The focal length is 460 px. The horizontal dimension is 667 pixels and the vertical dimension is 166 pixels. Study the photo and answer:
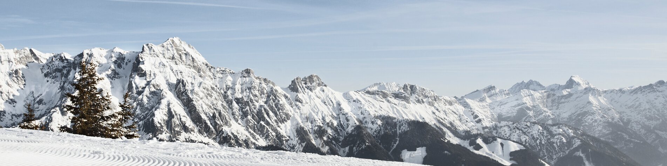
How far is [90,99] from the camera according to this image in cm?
7994

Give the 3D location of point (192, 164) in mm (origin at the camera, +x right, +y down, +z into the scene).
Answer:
(-10594, 6125, 34656)

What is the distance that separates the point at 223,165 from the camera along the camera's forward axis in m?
35.2

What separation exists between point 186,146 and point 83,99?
42070 mm

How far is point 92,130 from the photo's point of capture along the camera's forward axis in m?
78.1

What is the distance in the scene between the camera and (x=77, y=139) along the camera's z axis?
49844 millimetres

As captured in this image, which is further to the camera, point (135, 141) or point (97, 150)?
point (135, 141)

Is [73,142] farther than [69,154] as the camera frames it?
Yes

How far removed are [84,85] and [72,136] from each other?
2872cm

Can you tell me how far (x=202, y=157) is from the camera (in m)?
40.0

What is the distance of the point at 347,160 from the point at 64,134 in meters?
34.2

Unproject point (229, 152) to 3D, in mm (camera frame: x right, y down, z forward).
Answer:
(-10137, 6758, 45000)

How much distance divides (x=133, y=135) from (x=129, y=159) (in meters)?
46.7

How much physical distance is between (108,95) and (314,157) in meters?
49.0

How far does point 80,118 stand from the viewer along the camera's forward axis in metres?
77.6

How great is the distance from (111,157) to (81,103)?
49.9 meters

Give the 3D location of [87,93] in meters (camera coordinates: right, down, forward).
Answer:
(-42.07, 1.80, 79.00)

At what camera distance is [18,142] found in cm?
4400

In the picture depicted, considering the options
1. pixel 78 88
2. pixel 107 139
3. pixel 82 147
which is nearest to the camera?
pixel 82 147

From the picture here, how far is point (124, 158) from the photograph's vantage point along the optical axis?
35688 mm

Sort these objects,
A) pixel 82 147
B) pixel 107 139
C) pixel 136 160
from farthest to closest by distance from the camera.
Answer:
pixel 107 139 → pixel 82 147 → pixel 136 160

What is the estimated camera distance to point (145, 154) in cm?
3903

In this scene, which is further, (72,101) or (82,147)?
(72,101)
